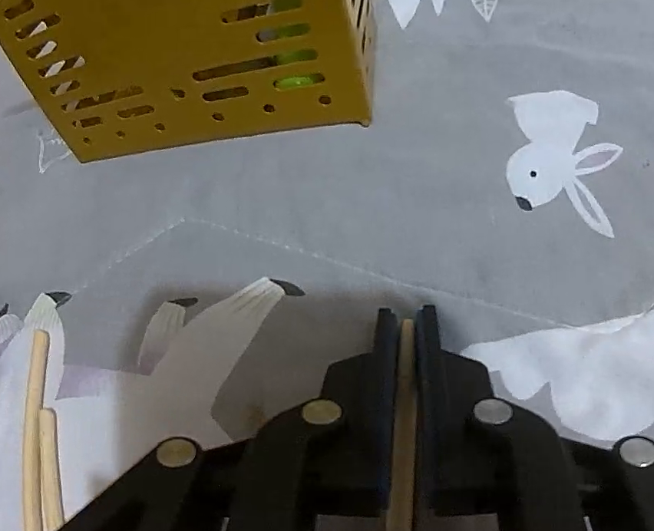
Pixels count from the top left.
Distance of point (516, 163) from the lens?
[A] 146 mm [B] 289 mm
[A]
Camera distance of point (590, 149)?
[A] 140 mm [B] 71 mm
[A]
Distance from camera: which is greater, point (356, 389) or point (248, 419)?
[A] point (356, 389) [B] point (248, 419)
[B]
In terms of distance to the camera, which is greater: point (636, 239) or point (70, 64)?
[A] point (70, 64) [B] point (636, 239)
[A]
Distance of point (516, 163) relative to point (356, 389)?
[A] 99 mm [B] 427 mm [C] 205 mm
[A]
